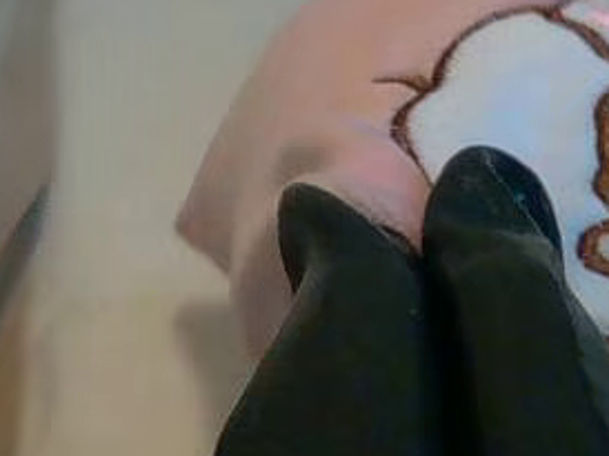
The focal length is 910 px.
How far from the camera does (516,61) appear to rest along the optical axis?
5.53 inches

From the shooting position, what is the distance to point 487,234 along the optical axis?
8.1 cm

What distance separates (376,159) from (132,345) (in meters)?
0.317

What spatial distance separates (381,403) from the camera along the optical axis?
2.51 inches

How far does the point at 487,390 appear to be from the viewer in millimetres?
64

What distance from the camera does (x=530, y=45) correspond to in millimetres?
143

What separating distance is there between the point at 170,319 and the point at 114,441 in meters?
0.071

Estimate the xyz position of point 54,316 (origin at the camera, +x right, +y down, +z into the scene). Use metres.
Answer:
(-0.115, 0.040, 0.426)

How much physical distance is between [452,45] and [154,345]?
294mm

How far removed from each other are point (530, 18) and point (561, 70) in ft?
0.043

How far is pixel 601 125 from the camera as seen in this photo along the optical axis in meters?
0.131

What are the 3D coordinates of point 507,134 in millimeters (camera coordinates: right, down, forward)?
(28, -13, 125)

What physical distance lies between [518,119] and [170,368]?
0.970 feet

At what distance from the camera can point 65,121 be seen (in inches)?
22.69

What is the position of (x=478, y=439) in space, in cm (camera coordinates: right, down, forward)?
(1.2, 1.4, 6.3)

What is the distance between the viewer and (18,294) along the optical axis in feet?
1.410

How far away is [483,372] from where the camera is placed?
0.066m
